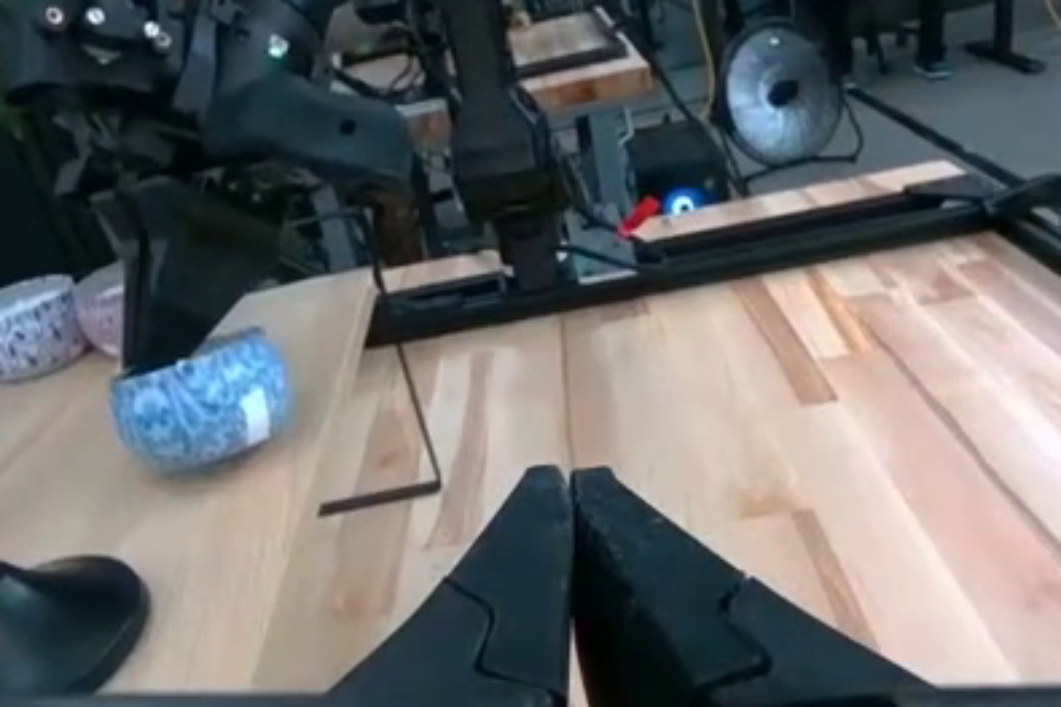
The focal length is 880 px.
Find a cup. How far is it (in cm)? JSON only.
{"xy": [205, 399], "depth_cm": 29.4}
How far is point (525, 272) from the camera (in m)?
0.73
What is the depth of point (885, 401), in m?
0.52
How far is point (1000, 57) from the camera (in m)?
4.11
